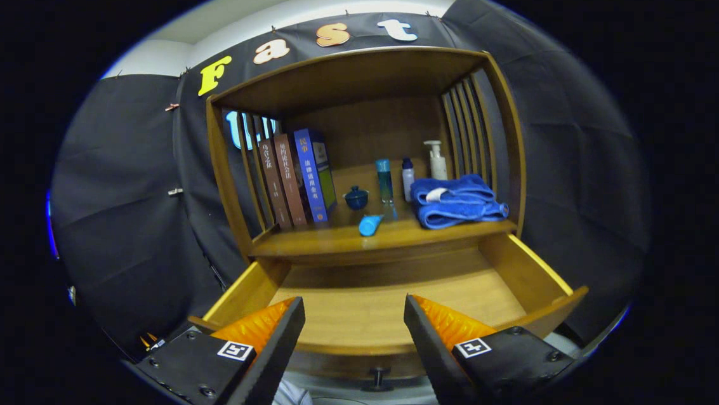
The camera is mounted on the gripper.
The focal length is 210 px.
Tell me the distance between the tall teal bottle at <384, 181> and point <290, 206>. (Use skip if it's out of view.) 26 centimeters.
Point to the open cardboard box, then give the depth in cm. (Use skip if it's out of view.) skip
Give a pixel on the small light-blue tube, and its distance along the optical axis in cm. (Use skip if it's out of view.) <370, 224>, 39 centimeters
Could you estimate how far point <362, 156> is from the camera? 64 centimeters.
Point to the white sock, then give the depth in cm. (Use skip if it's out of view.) skip
Depth estimate for point <209, 319>, please. 20 centimeters.
Range to the dark blue lidded pot? (Use skip if it's out of view.) 56 centimeters.
How far is the white pump bottle at <436, 160> from point <360, 239>? (Use skip if it's out of view.) 33 centimeters.
